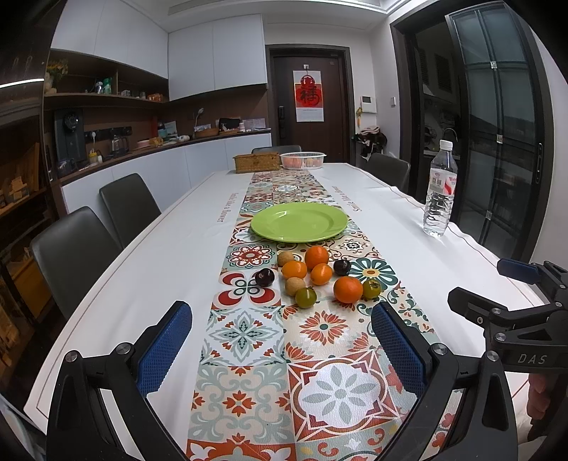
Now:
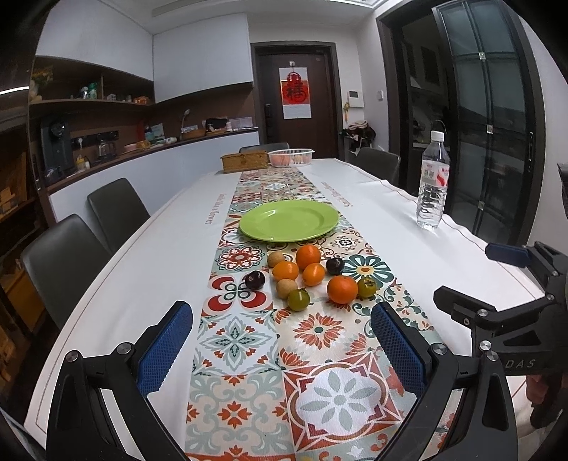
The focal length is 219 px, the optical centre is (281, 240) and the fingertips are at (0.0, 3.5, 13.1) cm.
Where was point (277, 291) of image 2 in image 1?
[286, 288]
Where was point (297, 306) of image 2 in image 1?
[304, 303]
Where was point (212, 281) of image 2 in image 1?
[223, 276]
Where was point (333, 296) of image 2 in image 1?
[338, 296]
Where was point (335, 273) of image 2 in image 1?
[342, 274]
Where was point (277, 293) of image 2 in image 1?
[285, 291]
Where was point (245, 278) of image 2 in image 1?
[255, 275]
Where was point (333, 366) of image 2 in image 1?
[335, 361]
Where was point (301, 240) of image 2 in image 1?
[310, 241]
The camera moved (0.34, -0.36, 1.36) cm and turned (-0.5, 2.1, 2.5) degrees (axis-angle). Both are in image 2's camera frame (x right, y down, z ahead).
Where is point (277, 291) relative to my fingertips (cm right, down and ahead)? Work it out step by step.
Same point in image 1: (286, 288)
Lens distortion: small
With the camera's turn undone = (286, 288) rotated by (0.5, -2.1, -2.5) degrees = (280, 286)
Disparity in y = 286 - 291 = -5 px, too small to triangulate
Depth: about 28.4 cm
Right of the camera = (x - centre x) * depth / focal length = (277 - 281) * 28.4 / 219 = -0.5 cm
Down from the camera = (y - centre y) * depth / focal length = (291 - 240) * 28.4 / 219 = 6.6 cm
From the fingertips = (right, down, depth) - fingertips = (-0.5, 6.6, 28.4) - (0.0, 3.5, 13.1) = (-0.5, 3.1, 15.3) cm
Between the fingers? no
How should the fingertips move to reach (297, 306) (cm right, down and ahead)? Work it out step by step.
Same point in image 1: (304, 303)
Lens distortion: small
With the camera's turn undone = (304, 303) rotated by (0.5, -2.1, -2.5) degrees = (299, 300)
Disparity in y = 300 - 306 = -6 px, too small to triangulate
Depth: about 25.8 cm
Right of the camera: about 1.9 cm
Down from the camera: about 8.0 cm
From the fingertips = (right, down, depth) - fingertips = (1.9, 8.0, 25.8) - (0.0, 3.5, 13.1) = (1.9, 4.5, 12.7) cm
Between the fingers? no
